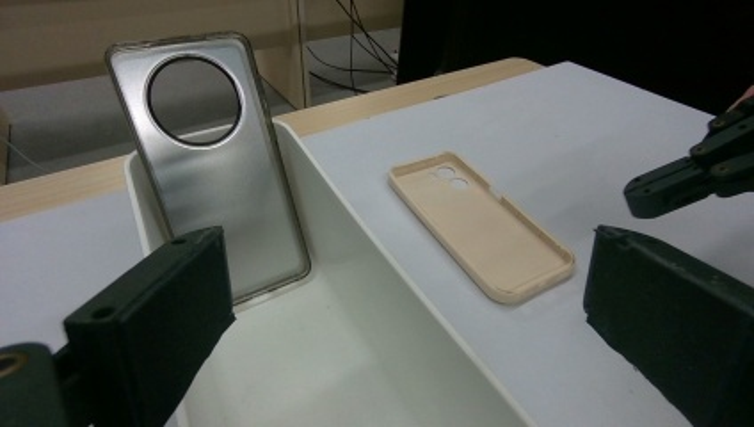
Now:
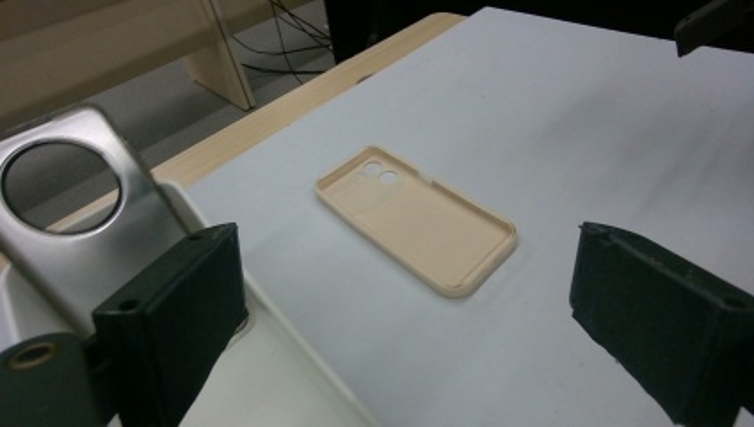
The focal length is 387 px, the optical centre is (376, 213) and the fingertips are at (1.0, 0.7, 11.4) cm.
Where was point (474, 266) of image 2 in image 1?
[527, 280]
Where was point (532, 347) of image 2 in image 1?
[574, 366]
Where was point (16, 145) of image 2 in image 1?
[171, 53]
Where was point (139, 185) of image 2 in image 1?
[254, 118]
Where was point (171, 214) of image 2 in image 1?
[274, 151]
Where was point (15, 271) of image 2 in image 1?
[135, 162]
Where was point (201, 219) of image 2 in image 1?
[309, 158]
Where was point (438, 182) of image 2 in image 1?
[507, 199]
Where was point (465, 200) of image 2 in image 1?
[530, 221]
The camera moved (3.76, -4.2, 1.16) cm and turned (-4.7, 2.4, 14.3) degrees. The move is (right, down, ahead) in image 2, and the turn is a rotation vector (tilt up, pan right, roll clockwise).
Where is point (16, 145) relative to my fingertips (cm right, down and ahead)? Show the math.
Match in image 1: (171, 53)
Lens distortion: small
With the camera's turn undone = (171, 53) rotated by (4.7, -2.4, -14.3) degrees = (103, 72)
Disparity in x = 103 − 16 = 87 px
Pixels from centre = 103 − 376 = -273 px
Depth = (focal length × move right − pixels from centre × move ahead) / disparity = (387 × 3.76 − (-273) × 1.16) / 87 = (1455.12 − (-316.68)) / 87 = 1771.8 / 87 = 20.4 cm
Right of the camera ≈ -19.2 cm
Down from the camera ≈ -3.7 cm
Offset = (right, down, depth) − fingertips = (-19.2, -3.7, 20.4) − (1.0, 0.7, 11.4) = (-20.2, -4.4, 9.0) cm
Between the fingers? no
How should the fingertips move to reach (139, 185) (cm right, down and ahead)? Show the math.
Match in image 1: (254, 118)
Lens distortion: small
With the camera's turn undone = (254, 118) rotated by (4.7, -2.4, -14.3) degrees = (209, 119)
Disparity in x = 209 − 139 = 70 px
Pixels from centre = 209 − 376 = -167 px
Depth = (focal length × move right − pixels from centre × move ahead) / disparity = (387 × 3.76 − (-167) × 1.16) / 70 = (1455.12 − (-193.72)) / 70 = 1648.84 / 70 = 23.6 cm
Right of the camera = (x − centre x) × depth / focal length = (139 − 376) × 23.6 / 387 = -14.5 cm
Down from the camera = (y − centre y) × depth / focal length = (185 − 213) × 23.6 / 387 = -1.7 cm
Offset = (right, down, depth) − fingertips = (-14.5, -1.7, 23.6) − (1.0, 0.7, 11.4) = (-15.5, -2.4, 12.2) cm
Between the fingers? no
